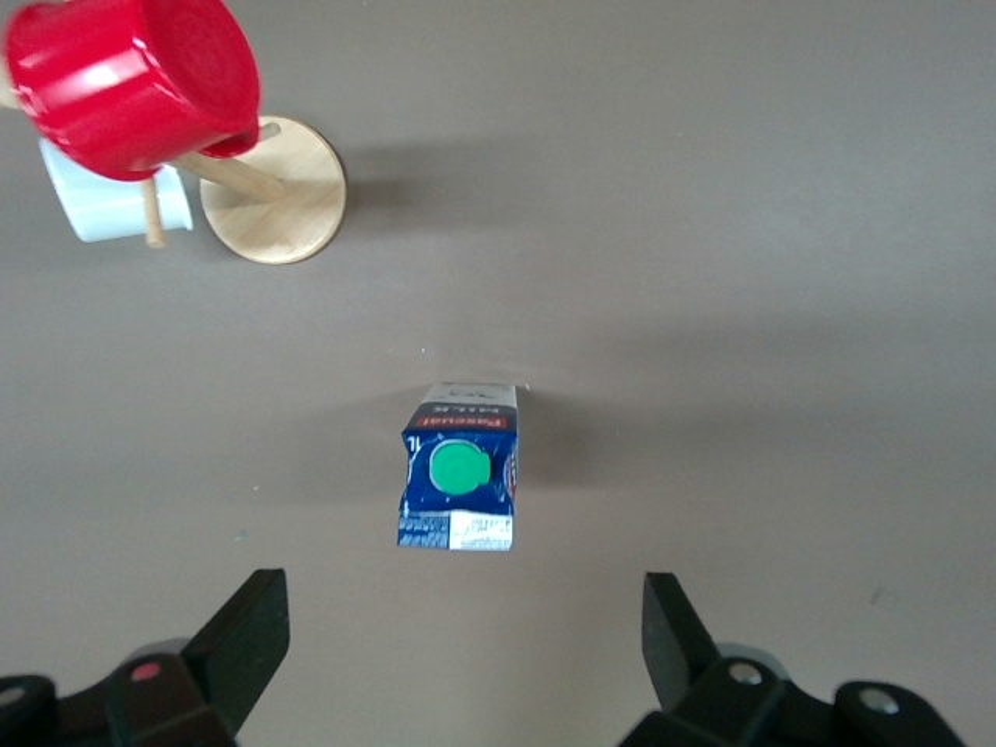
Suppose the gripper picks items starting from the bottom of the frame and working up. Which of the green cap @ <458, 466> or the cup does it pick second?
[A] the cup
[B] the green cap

[A]

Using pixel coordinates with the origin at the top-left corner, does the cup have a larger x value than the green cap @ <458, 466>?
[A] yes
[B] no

[B]

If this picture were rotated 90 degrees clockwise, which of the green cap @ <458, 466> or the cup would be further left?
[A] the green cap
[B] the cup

[A]

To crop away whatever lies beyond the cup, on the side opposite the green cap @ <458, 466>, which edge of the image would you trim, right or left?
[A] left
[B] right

[A]

